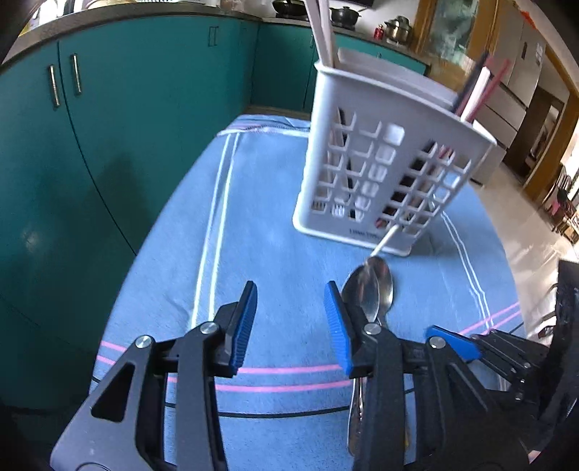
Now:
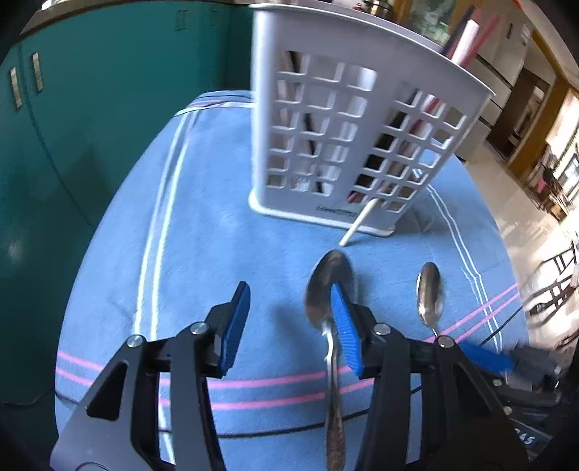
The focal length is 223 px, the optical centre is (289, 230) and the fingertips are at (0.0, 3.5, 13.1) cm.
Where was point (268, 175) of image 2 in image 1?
[313, 201]
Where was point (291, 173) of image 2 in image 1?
[332, 201]
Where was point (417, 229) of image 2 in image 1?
[430, 251]
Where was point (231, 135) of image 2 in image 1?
[273, 161]
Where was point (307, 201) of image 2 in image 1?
[342, 224]
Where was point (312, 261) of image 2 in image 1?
[345, 274]
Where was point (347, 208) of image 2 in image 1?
[374, 231]
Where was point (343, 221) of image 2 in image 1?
[370, 242]
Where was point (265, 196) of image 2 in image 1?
[308, 219]
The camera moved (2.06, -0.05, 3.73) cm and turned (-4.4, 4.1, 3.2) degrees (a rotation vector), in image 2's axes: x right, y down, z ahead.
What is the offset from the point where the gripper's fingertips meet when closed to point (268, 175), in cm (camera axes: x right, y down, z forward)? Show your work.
Same point in image 1: (313, 201)
Lens distortion: small
Without the rotation = (313, 201) rotated by (4.4, -4.1, -3.2) degrees = (295, 183)
Parallax in x = 295 − 268 = 27 px
Pixels from centre = 295 − 289 = 6 px
Depth = (focal length × move right − pixels from centre × move ahead) ÷ parallax = (223 × 2.06 − 6 × 3.73) ÷ 27 = (459.38 − 22.38) ÷ 27 = 437 ÷ 27 = 16.2 cm
Right of the camera = (x − centre x) × depth ÷ focal length = (268 − 289) × 16.2 ÷ 223 = -1.5 cm
Down from the camera = (y − centre y) × depth ÷ focal length = (175 − 230) × 16.2 ÷ 223 = -4.0 cm
Offset = (right, down, depth) − fingertips = (-1.5, -4.0, 16.2) − (0.0, 3.5, 13.1) = (-1.5, -7.5, 3.1) cm
Would closing now pinch that exact spot? no
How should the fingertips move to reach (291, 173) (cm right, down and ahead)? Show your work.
Same point in image 1: (332, 201)
Lens distortion: small
Without the rotation = (332, 201) rotated by (4.4, -4.1, -3.2) degrees = (314, 182)
Parallax in x = 314 − 291 = 23 px
Pixels from centre = 314 − 289 = 25 px
Depth = (focal length × move right − pixels from centre × move ahead) ÷ parallax = (223 × 2.06 − 25 × 3.73) ÷ 23 = (459.38 − 93.25) ÷ 23 = 366.13 ÷ 23 = 15.9 cm
Right of the camera = (x − centre x) × depth ÷ focal length = (291 − 289) × 15.9 ÷ 223 = 0.1 cm
Down from the camera = (y − centre y) × depth ÷ focal length = (173 − 230) × 15.9 ÷ 223 = -4.1 cm
Offset = (right, down, depth) − fingertips = (0.1, -4.1, 15.9) − (0.0, 3.5, 13.1) = (0.1, -7.6, 2.8) cm
Would closing now pinch that exact spot? no
